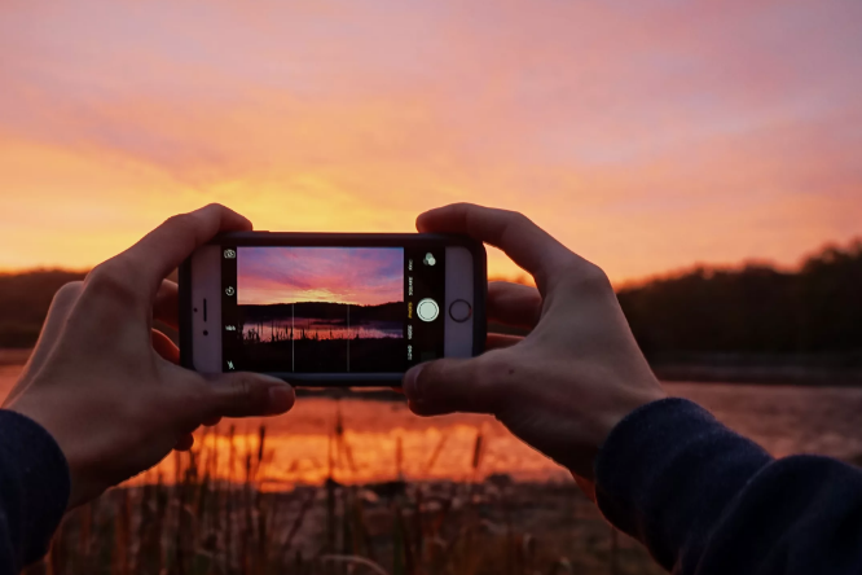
| the smartphone seen at (331, 304) grasp width (millimetres) | 70 |
| the smartphone seen at (331, 304) length (millimetres) | 141 |
| the smartphone seen at (331, 304) observed depth (millimetres) | 350 |
